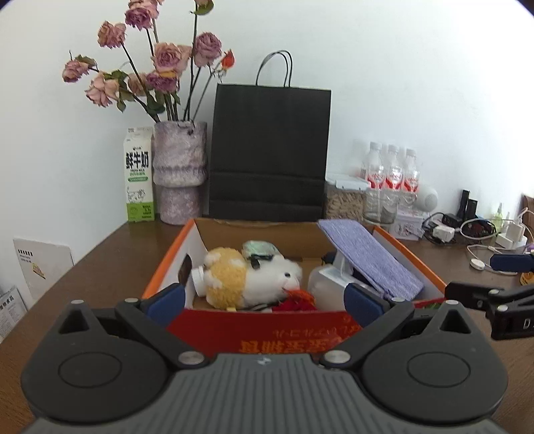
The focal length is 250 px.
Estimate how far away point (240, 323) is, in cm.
20.3
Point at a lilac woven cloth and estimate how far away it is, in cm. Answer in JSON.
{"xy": [351, 238], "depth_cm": 29.2}
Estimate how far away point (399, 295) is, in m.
0.230
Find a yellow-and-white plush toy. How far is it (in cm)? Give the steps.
Pixel: (232, 282)
Endpoints: (203, 277), (299, 282)
Size in the image = √((299 - 203)² + (282 - 277)²) = 96 px
Real size ≈ 11.2 cm
Distance from the camera = focal length · real size / size in the image = 250 · 11.2 / 96 = 29.2 cm
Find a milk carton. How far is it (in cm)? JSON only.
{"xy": [138, 151], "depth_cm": 52.5}
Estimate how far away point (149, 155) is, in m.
0.536
